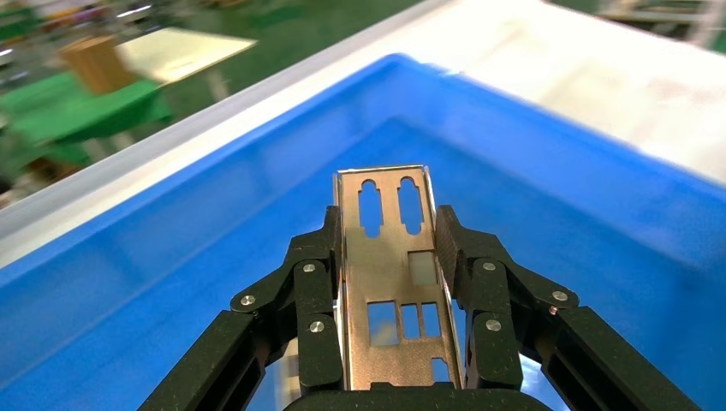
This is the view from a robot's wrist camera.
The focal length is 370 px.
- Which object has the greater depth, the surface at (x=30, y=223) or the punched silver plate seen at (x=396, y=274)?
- the surface at (x=30, y=223)
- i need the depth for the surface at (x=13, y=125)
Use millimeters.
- 1526 mm
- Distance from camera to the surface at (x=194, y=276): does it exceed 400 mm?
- no
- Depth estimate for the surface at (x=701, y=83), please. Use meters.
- 0.508 m
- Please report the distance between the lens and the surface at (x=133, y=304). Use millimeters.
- 268 mm
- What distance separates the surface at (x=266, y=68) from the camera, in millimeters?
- 2667 mm
